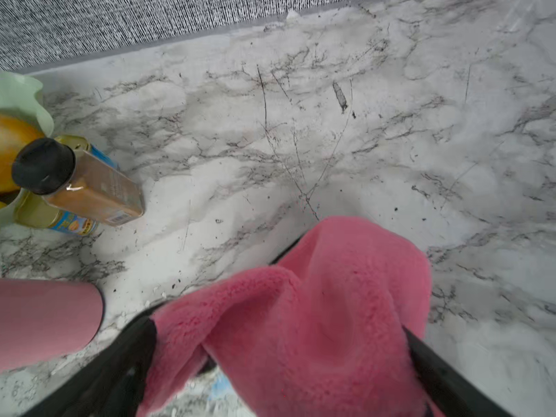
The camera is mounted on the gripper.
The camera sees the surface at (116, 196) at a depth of 22.9 centimetres.
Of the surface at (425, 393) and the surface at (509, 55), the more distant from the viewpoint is the surface at (509, 55).
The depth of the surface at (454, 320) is 21.2 centimetres.
